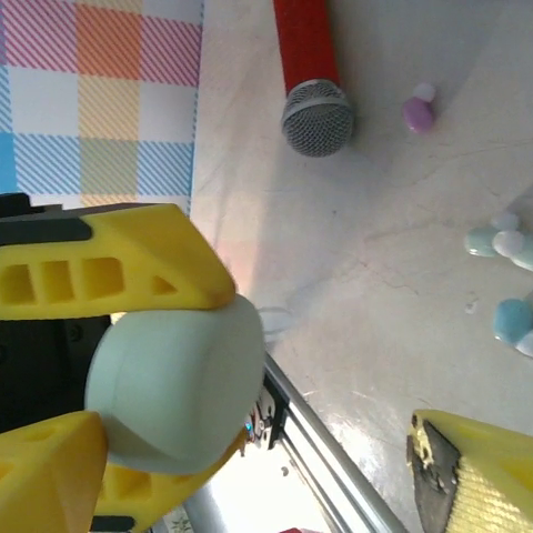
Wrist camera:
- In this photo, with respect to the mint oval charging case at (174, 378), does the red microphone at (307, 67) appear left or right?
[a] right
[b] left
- a
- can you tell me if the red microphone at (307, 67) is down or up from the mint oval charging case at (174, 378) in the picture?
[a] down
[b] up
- b
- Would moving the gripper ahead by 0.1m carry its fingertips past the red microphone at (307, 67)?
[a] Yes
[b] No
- b
